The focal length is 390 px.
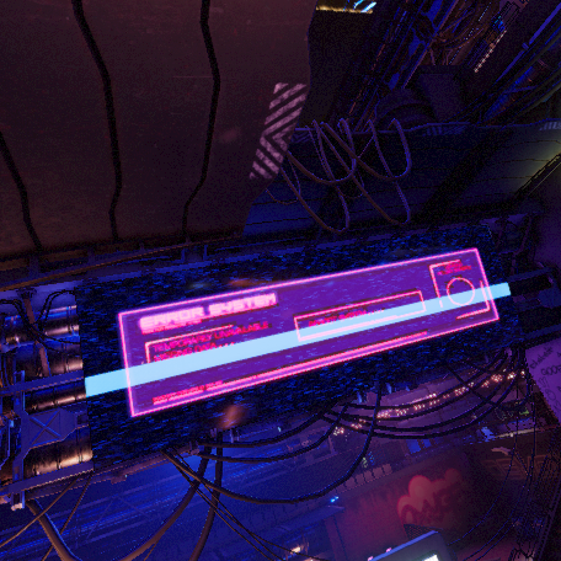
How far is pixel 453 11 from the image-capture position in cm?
3510

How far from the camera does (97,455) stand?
31.6 ft

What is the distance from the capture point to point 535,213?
16.2m

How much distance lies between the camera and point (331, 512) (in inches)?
1102

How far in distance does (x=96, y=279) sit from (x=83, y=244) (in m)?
6.12

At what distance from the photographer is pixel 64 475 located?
30.8ft

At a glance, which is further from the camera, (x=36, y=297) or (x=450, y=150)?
(x=450, y=150)

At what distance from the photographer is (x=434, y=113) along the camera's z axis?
20833 millimetres

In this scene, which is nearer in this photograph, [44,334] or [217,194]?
[217,194]

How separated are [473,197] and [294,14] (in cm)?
1346

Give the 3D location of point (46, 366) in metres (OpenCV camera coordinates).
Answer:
(-6.52, 2.32, 10.95)

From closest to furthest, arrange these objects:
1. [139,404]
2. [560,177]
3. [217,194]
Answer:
[217,194]
[139,404]
[560,177]

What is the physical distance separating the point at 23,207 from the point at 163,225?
5.03 ft

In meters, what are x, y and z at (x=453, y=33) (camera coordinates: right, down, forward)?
(16.97, -24.35, 37.04)

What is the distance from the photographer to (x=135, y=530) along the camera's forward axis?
28150mm

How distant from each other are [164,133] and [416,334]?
11.4 meters

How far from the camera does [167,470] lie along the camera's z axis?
47351mm

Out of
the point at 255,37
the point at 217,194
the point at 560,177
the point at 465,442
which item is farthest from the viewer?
the point at 465,442

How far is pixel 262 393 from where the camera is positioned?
11.2 meters

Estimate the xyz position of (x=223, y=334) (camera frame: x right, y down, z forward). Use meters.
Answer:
(-1.60, 1.42, 11.01)

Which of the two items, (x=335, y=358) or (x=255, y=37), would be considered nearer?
(x=255, y=37)

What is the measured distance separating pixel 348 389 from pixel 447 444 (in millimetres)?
29661

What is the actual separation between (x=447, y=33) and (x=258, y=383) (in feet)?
134
